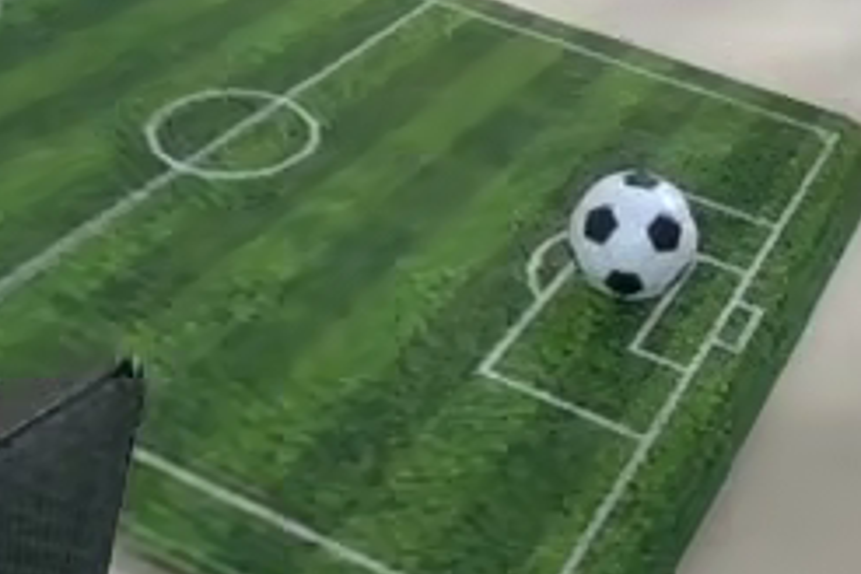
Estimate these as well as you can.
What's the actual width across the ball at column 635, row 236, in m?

0.023 m

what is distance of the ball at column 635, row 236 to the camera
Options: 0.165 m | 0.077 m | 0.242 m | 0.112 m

0.242 m

